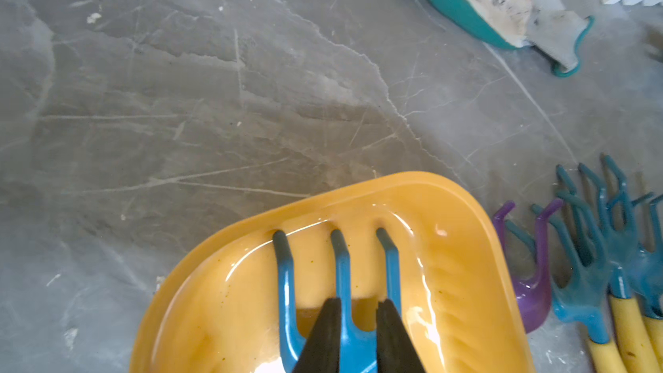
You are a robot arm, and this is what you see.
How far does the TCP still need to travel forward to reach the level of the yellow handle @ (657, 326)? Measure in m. Around 0.093 meters forward.
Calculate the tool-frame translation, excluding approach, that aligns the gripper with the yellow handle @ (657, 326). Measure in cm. It's 28.1 centimeters to the right and 15.0 centimeters down in the gripper's frame.
